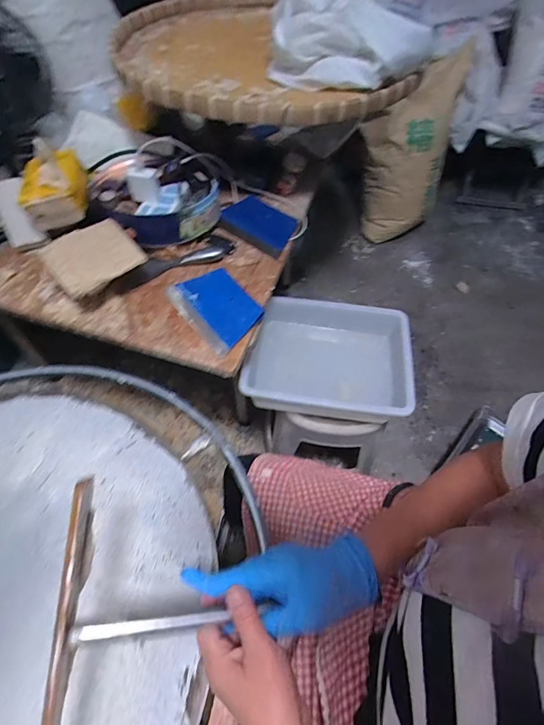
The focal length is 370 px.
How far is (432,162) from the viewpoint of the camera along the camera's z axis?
1.41m

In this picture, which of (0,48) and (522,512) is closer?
(522,512)

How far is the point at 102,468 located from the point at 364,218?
1505 millimetres

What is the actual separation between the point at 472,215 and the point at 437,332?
2.211 ft

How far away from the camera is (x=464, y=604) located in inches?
9.59

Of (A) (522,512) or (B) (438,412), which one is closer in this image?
(A) (522,512)

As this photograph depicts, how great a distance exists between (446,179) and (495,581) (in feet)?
5.89

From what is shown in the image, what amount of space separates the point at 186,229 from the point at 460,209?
4.779ft

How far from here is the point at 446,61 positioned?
1.19 m

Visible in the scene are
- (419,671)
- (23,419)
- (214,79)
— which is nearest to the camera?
(419,671)

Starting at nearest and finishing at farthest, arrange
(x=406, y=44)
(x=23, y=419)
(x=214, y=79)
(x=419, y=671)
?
(x=419, y=671), (x=23, y=419), (x=406, y=44), (x=214, y=79)

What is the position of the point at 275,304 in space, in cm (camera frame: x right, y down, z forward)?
(0.9, -14.2, 90.8)

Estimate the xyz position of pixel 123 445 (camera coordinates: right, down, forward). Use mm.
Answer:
(-215, 120, 541)

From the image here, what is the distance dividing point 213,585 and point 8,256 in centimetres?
78.5

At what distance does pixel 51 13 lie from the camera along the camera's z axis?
2.829ft

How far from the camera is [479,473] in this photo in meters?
0.40

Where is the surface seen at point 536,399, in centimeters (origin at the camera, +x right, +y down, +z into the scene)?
(24.8, 3.5, 34.9)

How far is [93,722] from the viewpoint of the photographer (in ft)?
1.25

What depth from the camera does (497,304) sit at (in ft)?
4.78

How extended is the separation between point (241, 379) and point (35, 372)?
1.231ft

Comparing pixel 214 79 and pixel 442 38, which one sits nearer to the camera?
pixel 214 79

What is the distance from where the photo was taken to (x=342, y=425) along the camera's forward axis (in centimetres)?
84.5

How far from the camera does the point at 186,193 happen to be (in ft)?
2.73
